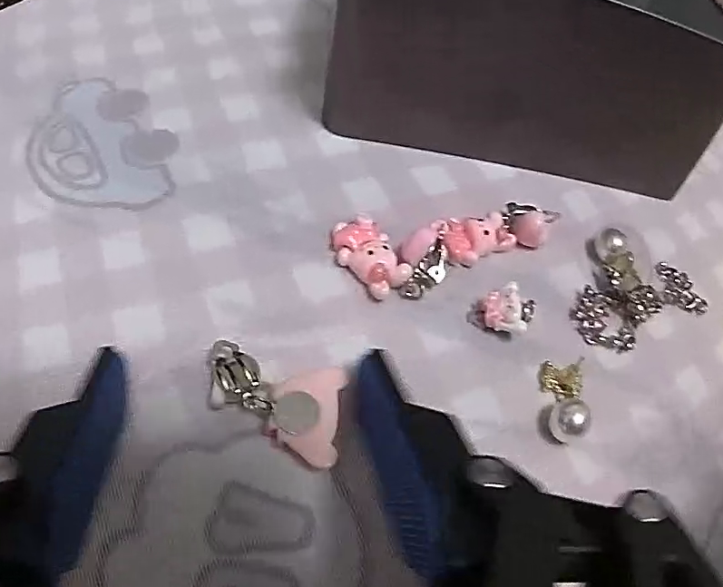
Between the surface at (x=164, y=409) and the surface at (x=546, y=184), the one closer to the camera is the surface at (x=164, y=409).
The z-distance from the camera to the surface at (x=380, y=512) is 5 inches.
Along the camera's viewing axis, the surface at (x=642, y=127) is 7 inches out.
Between the surface at (x=517, y=486) and the surface at (x=137, y=269), the nearer to the camera turns out to be the surface at (x=517, y=486).
From where the picture was taken, the surface at (x=518, y=124) is about 7 inches away.
The segment joining the surface at (x=642, y=127) and the surface at (x=518, y=124) has a length of 2 inches.
The vector from the surface at (x=164, y=409) to the surface at (x=517, y=486) has a length of 3 inches.
In the real scene, the surface at (x=137, y=269) and the surface at (x=546, y=184) are separated by 5 inches, point to point.
